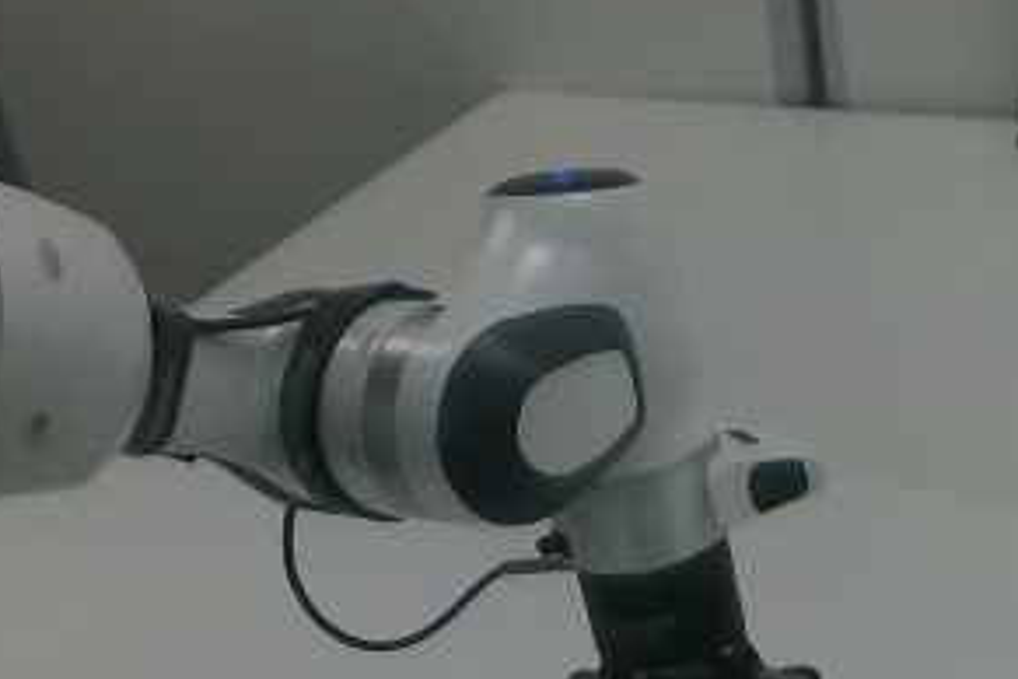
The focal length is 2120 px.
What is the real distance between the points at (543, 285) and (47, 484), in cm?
24.7
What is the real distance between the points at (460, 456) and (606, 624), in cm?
16.4
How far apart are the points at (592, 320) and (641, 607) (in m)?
0.152
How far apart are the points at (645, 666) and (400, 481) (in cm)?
17.3
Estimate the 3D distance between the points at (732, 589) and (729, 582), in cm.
0.6
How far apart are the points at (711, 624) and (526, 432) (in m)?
0.172
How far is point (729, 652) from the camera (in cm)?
101.9
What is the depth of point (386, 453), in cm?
88.1
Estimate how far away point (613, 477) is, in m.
0.956
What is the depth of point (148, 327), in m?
0.736
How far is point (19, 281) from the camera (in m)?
0.679
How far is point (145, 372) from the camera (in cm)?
73.4
